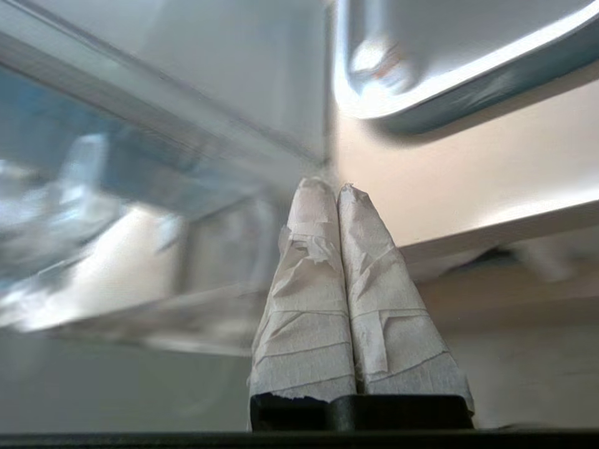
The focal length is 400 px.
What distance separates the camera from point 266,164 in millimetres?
511

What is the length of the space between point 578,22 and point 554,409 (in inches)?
41.86

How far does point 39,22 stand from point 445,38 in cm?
44.4

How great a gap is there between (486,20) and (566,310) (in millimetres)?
581

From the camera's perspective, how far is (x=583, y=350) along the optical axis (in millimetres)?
1024

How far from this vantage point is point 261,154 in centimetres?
51.0

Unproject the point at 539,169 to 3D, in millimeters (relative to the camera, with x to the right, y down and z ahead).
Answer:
(215, -50, 361)

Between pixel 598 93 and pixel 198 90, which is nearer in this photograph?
pixel 598 93

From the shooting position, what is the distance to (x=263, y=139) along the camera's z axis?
518 millimetres

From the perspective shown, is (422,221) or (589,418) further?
(589,418)

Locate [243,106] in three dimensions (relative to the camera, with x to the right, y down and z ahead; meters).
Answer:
(-0.072, -0.149, 0.513)

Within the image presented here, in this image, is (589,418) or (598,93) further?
(589,418)

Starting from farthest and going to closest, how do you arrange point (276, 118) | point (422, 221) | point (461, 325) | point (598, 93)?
point (461, 325), point (276, 118), point (422, 221), point (598, 93)

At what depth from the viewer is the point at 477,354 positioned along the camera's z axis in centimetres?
123.1

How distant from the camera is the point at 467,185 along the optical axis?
413 millimetres

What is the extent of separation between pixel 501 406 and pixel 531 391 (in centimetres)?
10.0

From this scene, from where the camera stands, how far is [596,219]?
32.8 cm

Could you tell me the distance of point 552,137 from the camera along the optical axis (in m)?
0.36

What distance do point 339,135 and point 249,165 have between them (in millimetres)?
160

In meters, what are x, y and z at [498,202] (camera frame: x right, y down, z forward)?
(0.188, -0.021, 0.383)

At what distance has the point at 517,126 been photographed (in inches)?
15.27

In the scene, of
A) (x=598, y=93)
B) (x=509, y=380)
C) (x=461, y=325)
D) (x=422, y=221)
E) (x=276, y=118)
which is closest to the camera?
(x=598, y=93)

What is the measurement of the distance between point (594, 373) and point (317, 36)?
1.03 meters
